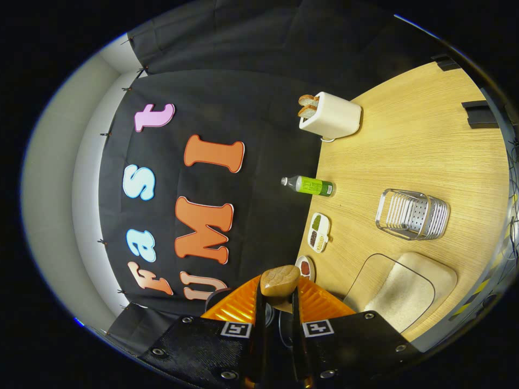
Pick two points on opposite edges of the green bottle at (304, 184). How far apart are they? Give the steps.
True size: about 19.0 cm
Edge pixels: (281, 180), (332, 189)
Size in the image = sqrt((332 - 281)^2 + (189 - 180)^2) = 52 px
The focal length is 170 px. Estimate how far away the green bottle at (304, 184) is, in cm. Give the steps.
Distance = focal length * true size / size in the image = 170 * 19.0 / 52 = 62.1 cm
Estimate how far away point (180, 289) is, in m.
0.85
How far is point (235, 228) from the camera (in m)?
0.84
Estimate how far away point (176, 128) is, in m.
0.70
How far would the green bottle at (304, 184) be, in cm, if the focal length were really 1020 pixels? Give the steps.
Distance = focal length * true size / size in the image = 1020 * 19.0 / 52 = 372.7 cm
